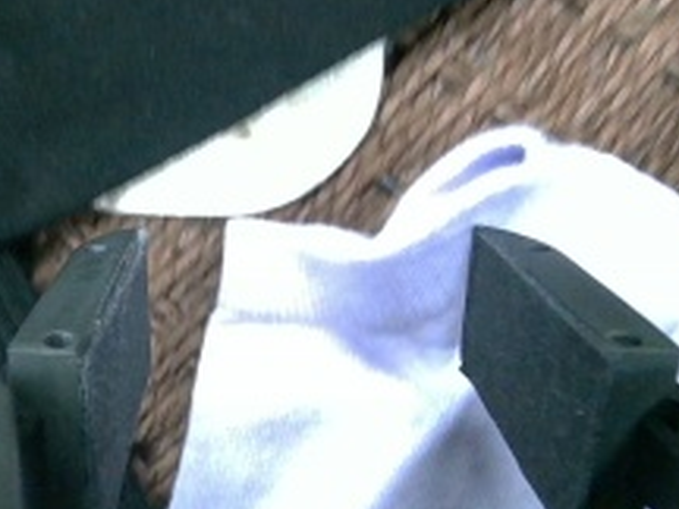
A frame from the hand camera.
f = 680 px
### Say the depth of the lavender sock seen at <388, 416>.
106 mm.

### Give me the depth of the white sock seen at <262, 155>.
125 mm.

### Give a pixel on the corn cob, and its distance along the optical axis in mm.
I can't answer that: there isn't a corn cob in the photo.

